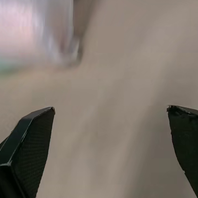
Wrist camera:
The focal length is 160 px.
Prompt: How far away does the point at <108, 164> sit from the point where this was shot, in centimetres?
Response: 15 centimetres or so.

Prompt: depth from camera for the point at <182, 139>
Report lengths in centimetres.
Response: Estimated at 8 centimetres.

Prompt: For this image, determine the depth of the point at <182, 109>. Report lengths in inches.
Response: The camera is 3 inches from the point at <182, 109>.

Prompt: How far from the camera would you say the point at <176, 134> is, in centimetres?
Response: 9 centimetres from the camera.

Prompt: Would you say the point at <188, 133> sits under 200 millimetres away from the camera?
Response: Yes

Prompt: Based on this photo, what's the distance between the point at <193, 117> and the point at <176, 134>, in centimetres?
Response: approx 2 centimetres

